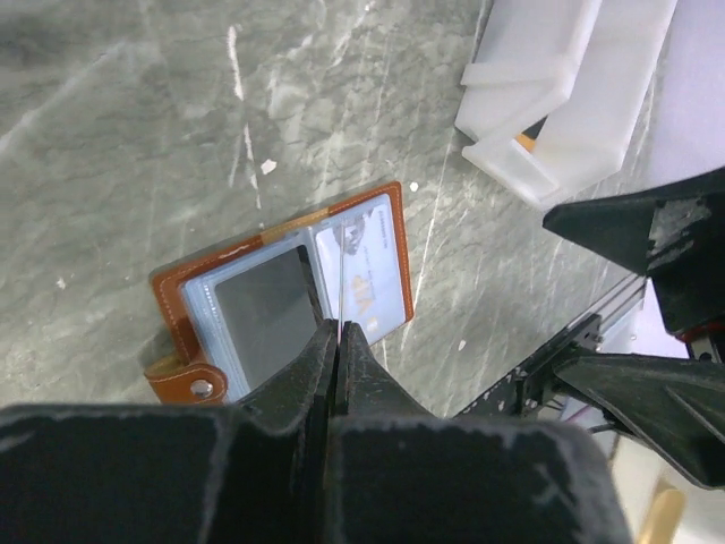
What depth does the camera see the point at (163,314) at? I need it in metres. Just the number.
=> 0.204
In this picture, how far from the camera is the point at (382,285)? I need it in metres. Just the number.
=> 0.288
how far away is the point at (163,314) from the point at (152,381)
I need it in metres. Just the number.
=> 0.030
Report the depth value at the point at (103,84). I need it in metres. Just the number.
=> 0.169
How far is the point at (381,274) located from the point at (265,316)? I need it in metres. Just the number.
=> 0.086
How far is it from the point at (382,285) over to the point at (103,84)? I need it in metres. Just the number.
=> 0.182
Which has more distance from the camera: the point at (381,274) or the point at (265,316)?
=> point at (381,274)
